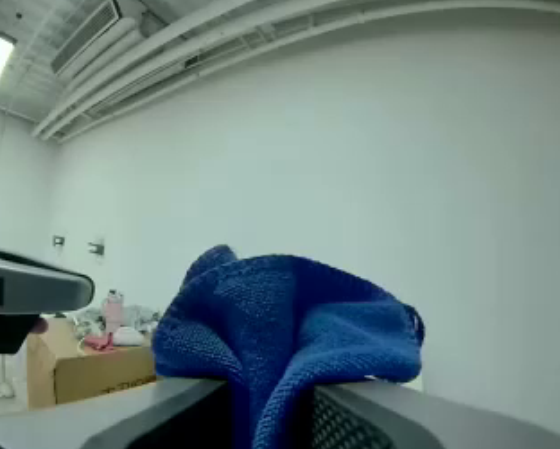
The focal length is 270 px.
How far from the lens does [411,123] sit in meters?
1.253

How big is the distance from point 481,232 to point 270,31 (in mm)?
1730

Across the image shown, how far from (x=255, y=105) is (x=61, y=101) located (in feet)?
9.205

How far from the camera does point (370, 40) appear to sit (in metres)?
1.457

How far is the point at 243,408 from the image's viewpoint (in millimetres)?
90

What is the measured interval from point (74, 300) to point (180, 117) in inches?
91.97

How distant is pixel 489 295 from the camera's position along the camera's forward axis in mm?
947

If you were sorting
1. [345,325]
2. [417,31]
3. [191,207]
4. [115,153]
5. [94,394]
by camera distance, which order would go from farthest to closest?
[115,153], [191,207], [417,31], [94,394], [345,325]

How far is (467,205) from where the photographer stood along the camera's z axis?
1062mm

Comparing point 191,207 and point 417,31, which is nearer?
point 417,31

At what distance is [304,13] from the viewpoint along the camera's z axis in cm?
151.6

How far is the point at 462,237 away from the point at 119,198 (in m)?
2.705

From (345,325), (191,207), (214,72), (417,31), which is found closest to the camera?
(345,325)

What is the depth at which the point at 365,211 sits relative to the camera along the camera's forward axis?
127.5 centimetres

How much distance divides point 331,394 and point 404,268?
1.187 meters

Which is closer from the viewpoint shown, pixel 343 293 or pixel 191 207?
pixel 343 293

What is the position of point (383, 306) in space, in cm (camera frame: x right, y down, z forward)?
(4.6, 3.5, 11.3)

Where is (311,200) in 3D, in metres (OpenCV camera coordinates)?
(0.166, -0.128, 1.425)

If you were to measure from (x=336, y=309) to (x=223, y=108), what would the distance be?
207.3 cm

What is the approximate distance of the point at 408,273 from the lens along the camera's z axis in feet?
3.676

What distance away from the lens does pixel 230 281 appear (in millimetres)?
104

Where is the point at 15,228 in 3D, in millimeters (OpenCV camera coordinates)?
(-3891, 13, 2979)

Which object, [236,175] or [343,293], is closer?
[343,293]
